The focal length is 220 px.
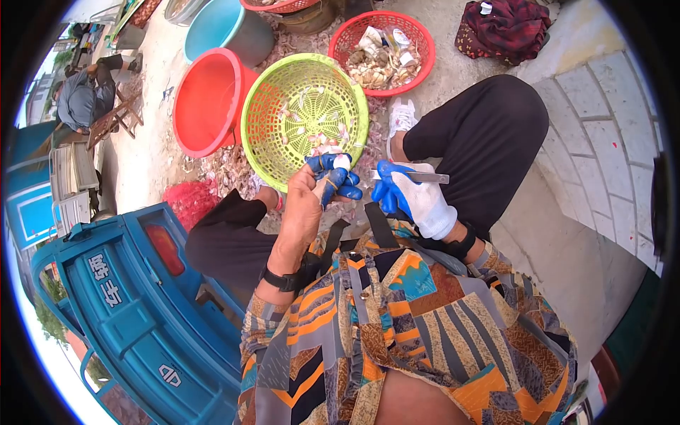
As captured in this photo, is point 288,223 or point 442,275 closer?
point 442,275

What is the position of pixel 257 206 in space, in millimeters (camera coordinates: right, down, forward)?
(-268, -9, 690)

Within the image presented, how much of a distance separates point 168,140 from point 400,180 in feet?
4.849

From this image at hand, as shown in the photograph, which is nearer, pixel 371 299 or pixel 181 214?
pixel 371 299

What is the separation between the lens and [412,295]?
9.16 inches

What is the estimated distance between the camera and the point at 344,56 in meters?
0.659

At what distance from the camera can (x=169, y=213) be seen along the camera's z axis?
0.637 m

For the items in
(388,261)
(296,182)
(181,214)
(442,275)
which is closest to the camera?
(442,275)

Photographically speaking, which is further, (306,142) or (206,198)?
(206,198)

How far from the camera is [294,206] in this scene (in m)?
0.304

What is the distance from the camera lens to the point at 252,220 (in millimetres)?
626

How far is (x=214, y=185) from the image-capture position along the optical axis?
0.974m

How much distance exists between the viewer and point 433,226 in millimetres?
271

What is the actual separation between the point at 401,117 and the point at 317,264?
0.486 meters

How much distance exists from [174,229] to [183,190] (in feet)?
1.330

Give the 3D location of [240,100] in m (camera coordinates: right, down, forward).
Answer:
(-0.277, -0.312, 0.522)

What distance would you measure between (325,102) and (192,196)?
85.7 centimetres

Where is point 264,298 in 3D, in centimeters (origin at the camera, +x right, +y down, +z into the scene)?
(-12.7, 15.3, 33.9)

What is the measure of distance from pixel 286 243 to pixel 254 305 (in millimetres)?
142

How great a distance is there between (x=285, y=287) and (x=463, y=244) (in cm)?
28.5

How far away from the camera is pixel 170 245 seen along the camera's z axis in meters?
0.602

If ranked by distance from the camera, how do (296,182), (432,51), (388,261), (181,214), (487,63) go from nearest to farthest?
(388,261) < (296,182) < (432,51) < (487,63) < (181,214)

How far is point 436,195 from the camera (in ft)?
0.874
